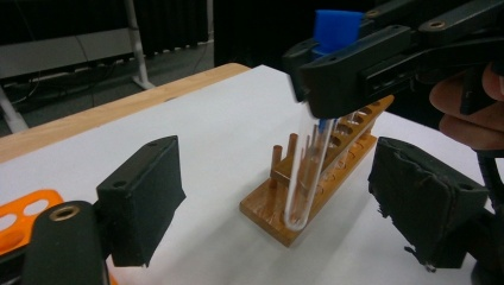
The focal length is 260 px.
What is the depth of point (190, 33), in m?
2.46
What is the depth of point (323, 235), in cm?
27.3
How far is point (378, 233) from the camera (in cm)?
28.0
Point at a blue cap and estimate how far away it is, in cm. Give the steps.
Pixel: (336, 23)
Opposite edges: (314, 31), (358, 34)
Apparent span = sqrt((358 - 314)^2 + (34 - 31)^2) = 44 px
Real span ≈ 1.6 cm
Depth = focal length * real span / apparent span = 260 * 1.6 / 44 = 9.5 cm
